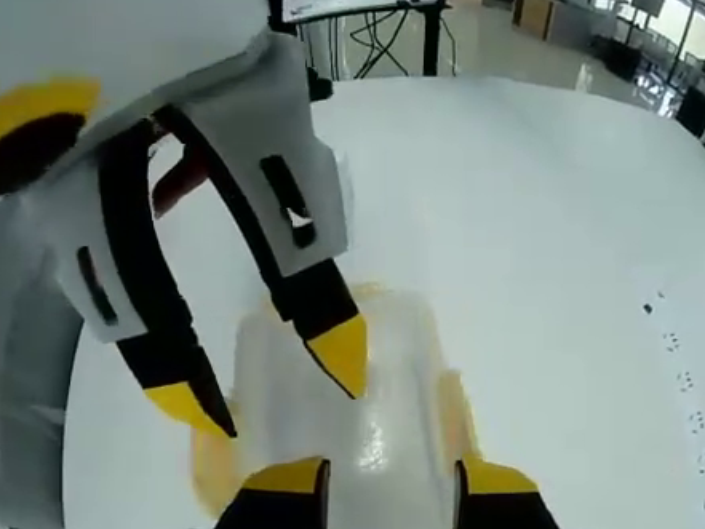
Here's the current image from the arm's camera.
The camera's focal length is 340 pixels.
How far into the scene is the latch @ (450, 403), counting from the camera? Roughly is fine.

about 21 cm

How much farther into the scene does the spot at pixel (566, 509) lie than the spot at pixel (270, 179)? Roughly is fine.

about 6 cm

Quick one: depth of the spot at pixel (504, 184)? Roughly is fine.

about 33 cm

